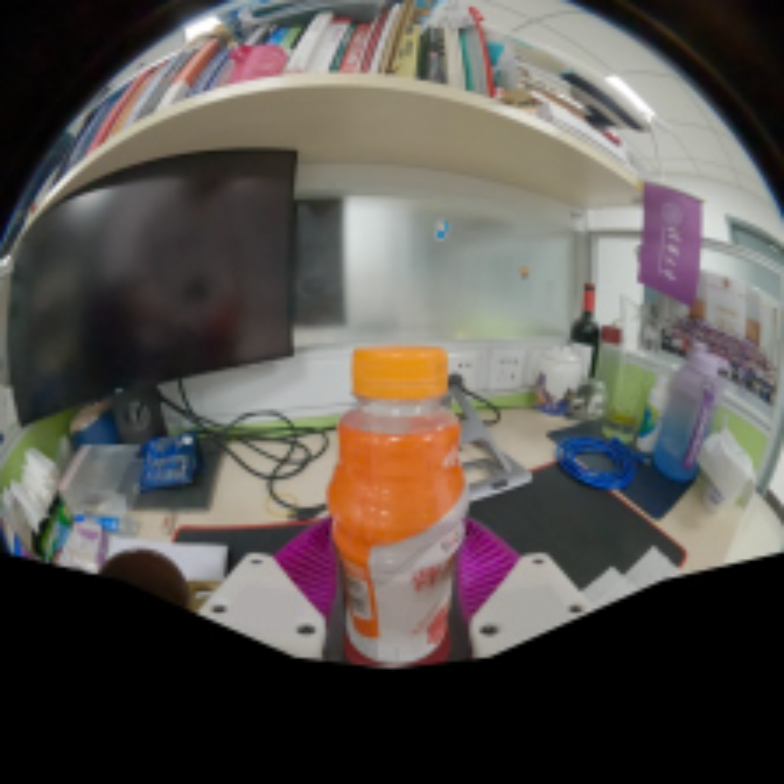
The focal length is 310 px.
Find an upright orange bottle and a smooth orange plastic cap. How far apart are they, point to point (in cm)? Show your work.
Upright orange bottle: pixel (397, 509), depth ≈ 9.1 cm
Smooth orange plastic cap: pixel (400, 369), depth ≈ 9.0 cm
Difference across the image ≈ 4.3 cm
Depth difference = 9.1 − 9.0 = 0.1 cm
Distance = √(difference across the image² + depth difference²) = √(4.3² + 0.1²) = 4.3 cm
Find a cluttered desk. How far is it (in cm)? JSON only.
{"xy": [561, 526], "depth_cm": 30.1}
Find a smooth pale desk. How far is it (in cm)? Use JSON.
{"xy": [250, 498], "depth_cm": 35.5}
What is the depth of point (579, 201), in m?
0.47
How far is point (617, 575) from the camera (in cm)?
20.4
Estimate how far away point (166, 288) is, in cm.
29.1
